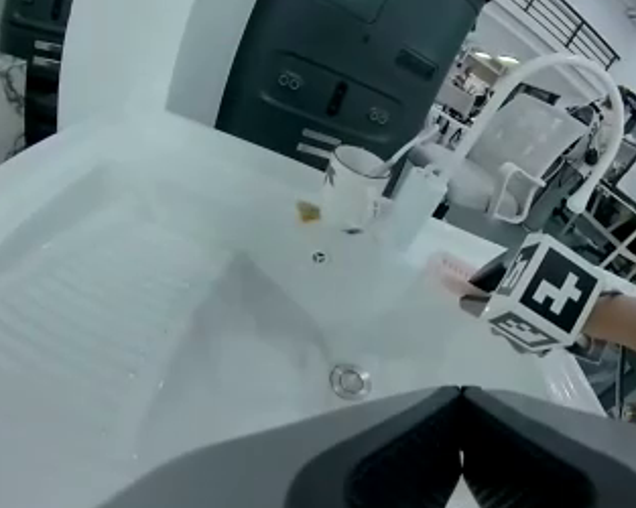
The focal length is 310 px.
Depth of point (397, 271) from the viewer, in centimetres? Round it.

About 42 cm.

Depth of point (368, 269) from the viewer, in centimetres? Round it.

About 42 cm.

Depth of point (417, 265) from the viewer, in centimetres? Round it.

About 42 cm.

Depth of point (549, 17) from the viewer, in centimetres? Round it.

About 354 cm.

